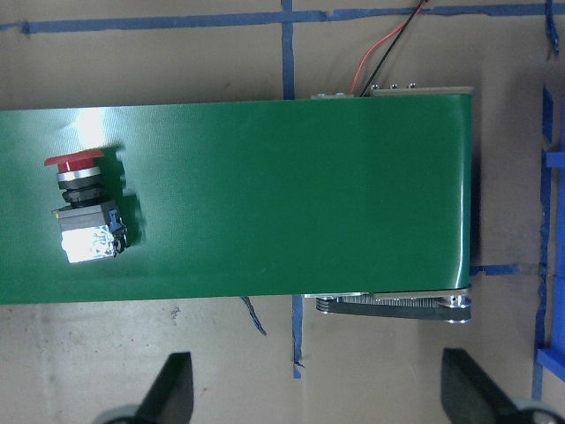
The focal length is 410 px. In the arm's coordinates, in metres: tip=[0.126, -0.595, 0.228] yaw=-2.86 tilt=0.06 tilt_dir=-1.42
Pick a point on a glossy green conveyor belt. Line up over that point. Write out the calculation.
Glossy green conveyor belt: pixel (340, 194)
Where the gripper would land: (298, 274)
Error right in the picture ~ 0.033 m
Error up in the picture ~ 0.061 m
Picture right, in the arm's axes = (cos(yaw), sin(yaw)) = (cos(-2.86), sin(-2.86)) = (-0.961, -0.278)
Picture up, in the arm's axes = (-sin(yaw), cos(yaw)) = (0.278, -0.961)
Move = error right * picture right + error up * picture up = 0.033 * (-0.961, -0.278) + 0.061 * (0.278, -0.961) = (-0.015, -0.068) m
New position = tip + move = (0.126, -0.595) + (-0.015, -0.068) = (0.111, -0.663) m
Distance to move = sqrt((-0.015)**2 + (-0.068)**2) = 0.070 m
Lined up already (within 0.02 m)? 0.070 >= 0.02, so no
